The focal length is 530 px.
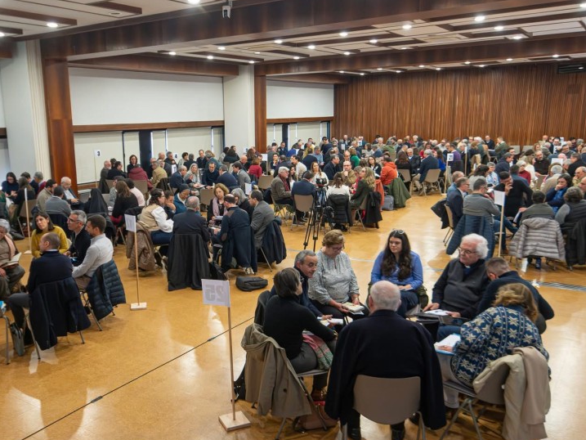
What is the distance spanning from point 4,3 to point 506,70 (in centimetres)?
1888

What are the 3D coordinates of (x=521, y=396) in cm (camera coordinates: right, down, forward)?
(133, 104, 332)

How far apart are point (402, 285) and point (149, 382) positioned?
2.32 metres

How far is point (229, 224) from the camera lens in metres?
7.03

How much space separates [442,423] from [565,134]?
20345mm

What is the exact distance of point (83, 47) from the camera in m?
9.84

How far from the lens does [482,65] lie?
2055 cm

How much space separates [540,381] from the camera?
11.0ft

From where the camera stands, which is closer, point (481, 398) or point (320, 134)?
point (481, 398)

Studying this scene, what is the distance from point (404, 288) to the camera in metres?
4.70

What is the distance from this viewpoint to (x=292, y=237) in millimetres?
9803

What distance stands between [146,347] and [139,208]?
12.1 feet

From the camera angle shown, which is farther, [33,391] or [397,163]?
[397,163]

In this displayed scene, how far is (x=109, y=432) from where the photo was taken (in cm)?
366

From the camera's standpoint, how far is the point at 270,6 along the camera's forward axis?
766 centimetres

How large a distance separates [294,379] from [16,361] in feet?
9.47

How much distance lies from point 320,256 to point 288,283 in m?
1.17

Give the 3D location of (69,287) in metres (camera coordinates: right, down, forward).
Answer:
(-2.07, 0.63, 4.72)

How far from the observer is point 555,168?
1007cm

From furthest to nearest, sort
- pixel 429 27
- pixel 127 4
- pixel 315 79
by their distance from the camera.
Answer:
pixel 315 79
pixel 429 27
pixel 127 4

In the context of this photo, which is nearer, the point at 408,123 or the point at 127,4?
the point at 127,4

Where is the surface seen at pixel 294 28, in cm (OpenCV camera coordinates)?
(0, -268, 752)

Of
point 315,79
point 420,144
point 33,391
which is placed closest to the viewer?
point 33,391
